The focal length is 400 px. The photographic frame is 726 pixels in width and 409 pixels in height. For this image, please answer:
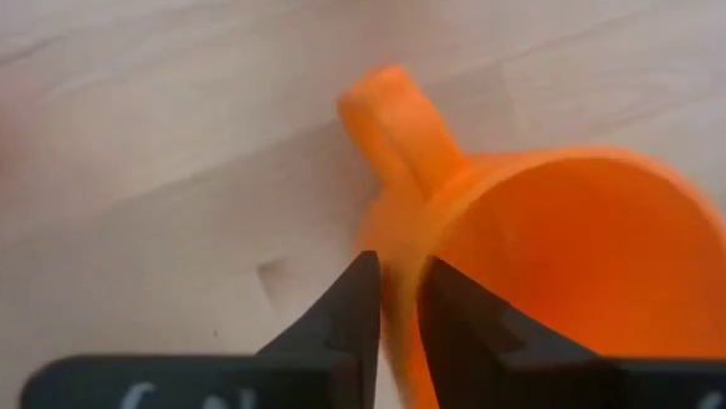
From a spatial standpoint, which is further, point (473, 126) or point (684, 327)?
point (473, 126)

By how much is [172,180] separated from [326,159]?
0.06 meters

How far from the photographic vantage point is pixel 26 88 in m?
0.15

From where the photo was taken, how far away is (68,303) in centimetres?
16.1

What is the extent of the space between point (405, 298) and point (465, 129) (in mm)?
100

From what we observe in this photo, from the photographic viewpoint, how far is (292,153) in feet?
0.54

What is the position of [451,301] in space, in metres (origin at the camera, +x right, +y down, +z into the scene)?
(0.017, 0.018, 0.076)

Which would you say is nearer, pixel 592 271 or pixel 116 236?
pixel 592 271

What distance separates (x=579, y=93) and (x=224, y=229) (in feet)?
0.53

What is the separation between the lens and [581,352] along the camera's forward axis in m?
0.06

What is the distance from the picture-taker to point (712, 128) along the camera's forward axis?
0.19 m

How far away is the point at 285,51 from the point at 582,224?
0.406 ft

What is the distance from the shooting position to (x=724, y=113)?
18.6 centimetres

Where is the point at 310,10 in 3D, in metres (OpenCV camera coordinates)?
(-0.021, -0.076, 0.156)

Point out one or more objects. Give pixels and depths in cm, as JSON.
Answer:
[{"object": "handle", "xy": [387, 118], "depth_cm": 11.0}]

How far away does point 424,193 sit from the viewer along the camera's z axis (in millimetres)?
111

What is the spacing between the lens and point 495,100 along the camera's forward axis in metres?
0.17

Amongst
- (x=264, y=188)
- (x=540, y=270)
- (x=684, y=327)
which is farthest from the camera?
(x=264, y=188)
